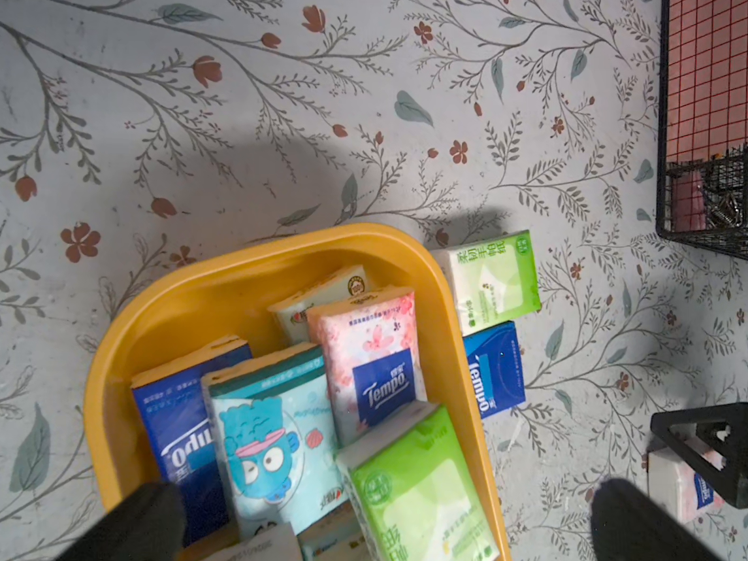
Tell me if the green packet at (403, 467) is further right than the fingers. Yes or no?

yes

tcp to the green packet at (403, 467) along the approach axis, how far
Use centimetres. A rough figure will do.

6

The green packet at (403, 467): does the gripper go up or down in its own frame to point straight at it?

down

